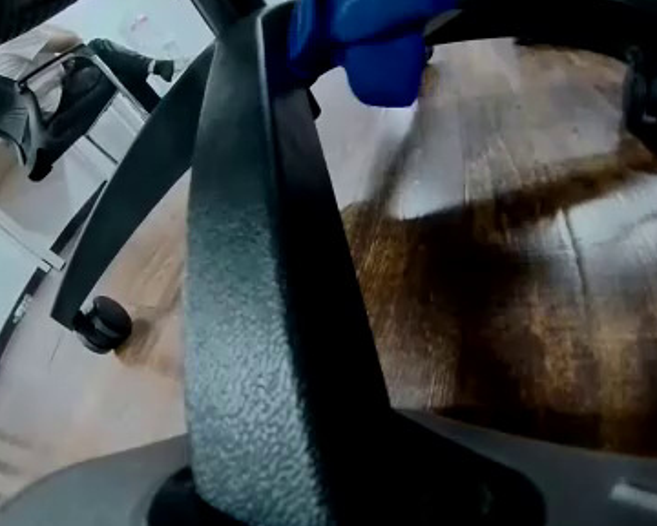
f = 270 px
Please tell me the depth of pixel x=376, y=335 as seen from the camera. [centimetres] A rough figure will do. I'd say 16 centimetres.
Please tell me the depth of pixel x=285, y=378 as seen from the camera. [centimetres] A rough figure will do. I'd say 7 centimetres.
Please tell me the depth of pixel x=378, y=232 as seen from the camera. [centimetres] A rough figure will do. I'd say 21 centimetres.
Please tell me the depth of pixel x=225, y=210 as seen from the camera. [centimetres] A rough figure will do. I'd say 10 centimetres.
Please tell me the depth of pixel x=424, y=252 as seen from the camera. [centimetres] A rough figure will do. I'd say 18 centimetres.
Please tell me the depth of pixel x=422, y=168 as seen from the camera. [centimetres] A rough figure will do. I'd say 23 centimetres.
